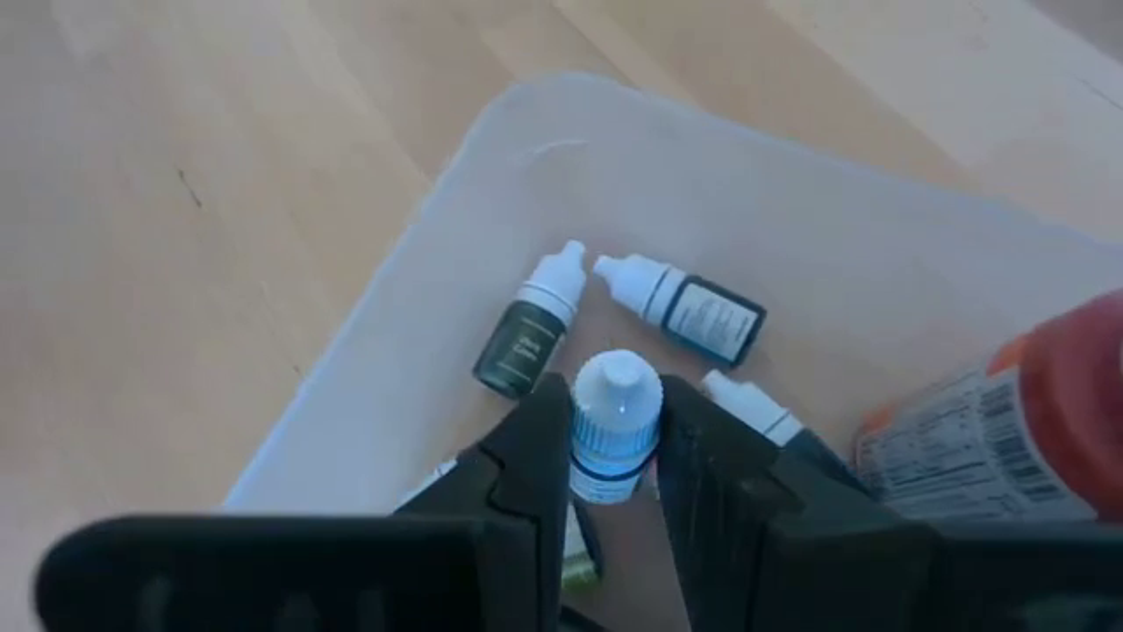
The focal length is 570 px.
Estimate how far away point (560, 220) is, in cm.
19.0
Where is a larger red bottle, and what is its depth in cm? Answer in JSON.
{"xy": [1036, 422], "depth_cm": 8.8}
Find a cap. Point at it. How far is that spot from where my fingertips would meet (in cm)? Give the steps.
Where the fingertips would meet: at (614, 411), depth ≈ 10.9 cm
Cap: at (618, 397), depth ≈ 9.0 cm
Forward = object depth − fingertip depth = 9.0 − 10.9 = -1.9 cm
Right of the fingertips ≈ -0.1 cm
Down from the fingertips ≈ -0.5 cm
Distance = √(forward² + right² + down²) = √((-1.9)² + (-0.1)² + (-0.5)²) = 2.0 cm
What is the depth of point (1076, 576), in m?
0.03
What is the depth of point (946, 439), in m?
0.11
